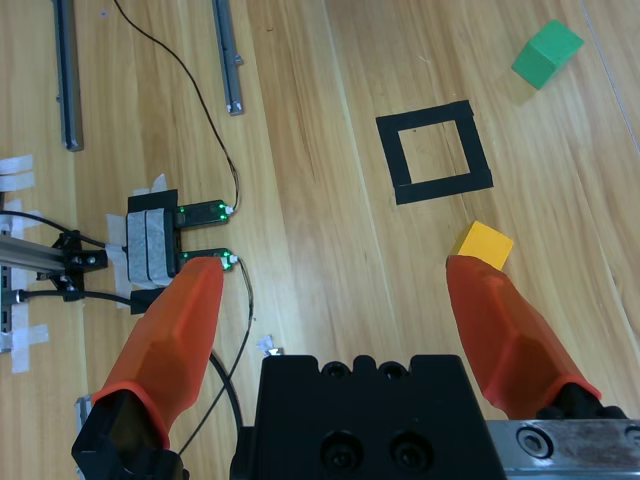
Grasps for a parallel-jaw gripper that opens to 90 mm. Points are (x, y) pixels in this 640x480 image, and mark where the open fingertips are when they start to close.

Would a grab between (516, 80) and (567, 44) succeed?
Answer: Yes

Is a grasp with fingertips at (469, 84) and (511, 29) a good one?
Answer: No

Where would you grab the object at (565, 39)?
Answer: [[515, 46], [568, 78]]

